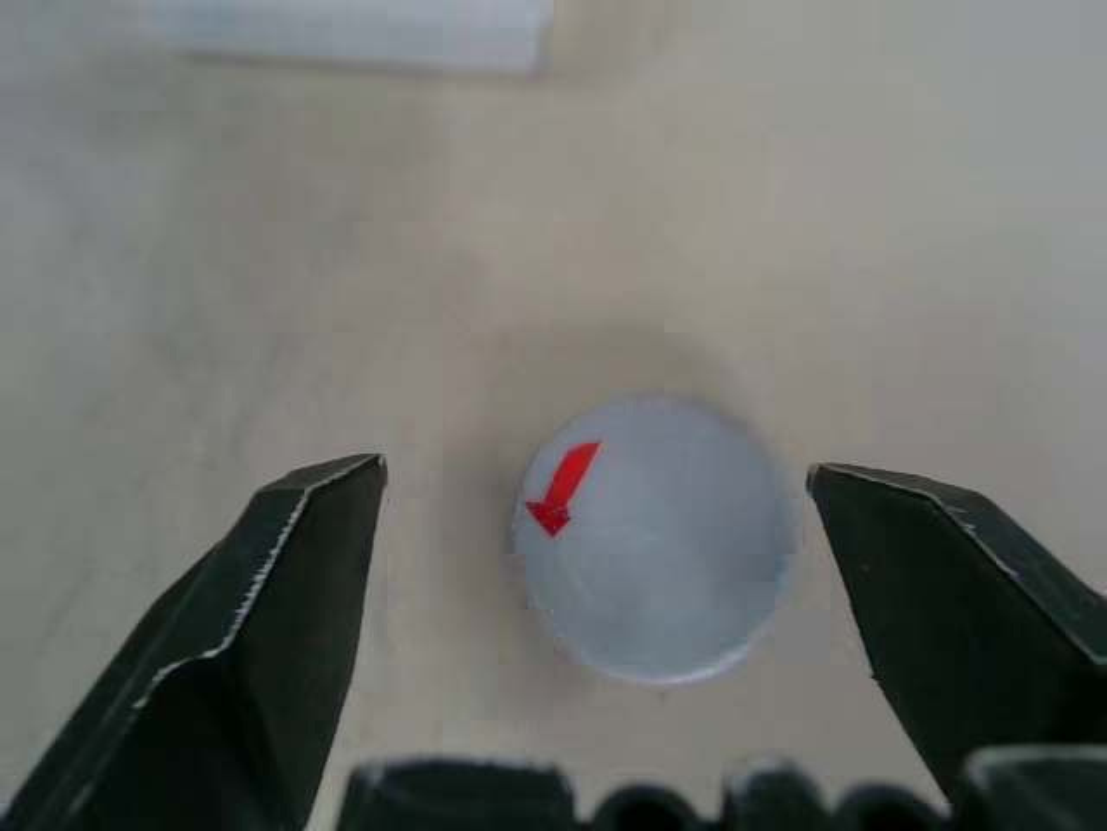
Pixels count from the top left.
Question: Estimate the grey-blue lid near (659, 537)'s real width, not how big it looks in the image.
Answer: About 0.048 m.

